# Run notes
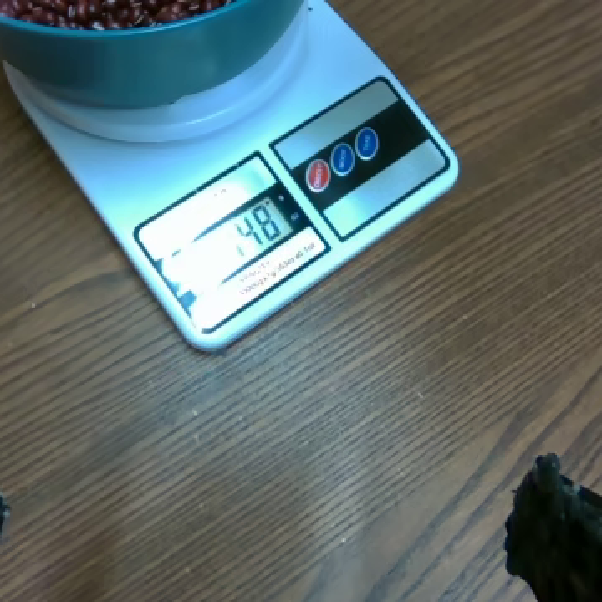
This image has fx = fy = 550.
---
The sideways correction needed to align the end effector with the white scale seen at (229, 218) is 1.6 centimeters to the left.
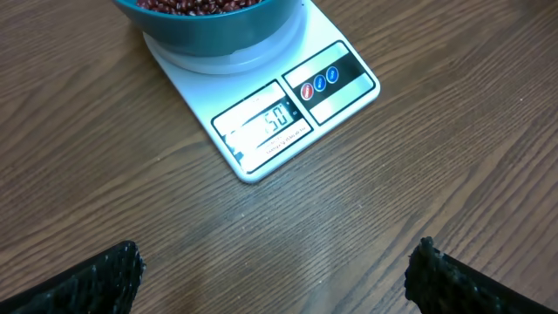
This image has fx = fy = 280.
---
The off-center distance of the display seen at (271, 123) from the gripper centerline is 0.7 centimeters to the left.
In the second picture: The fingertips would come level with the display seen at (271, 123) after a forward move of 15.5 centimeters.
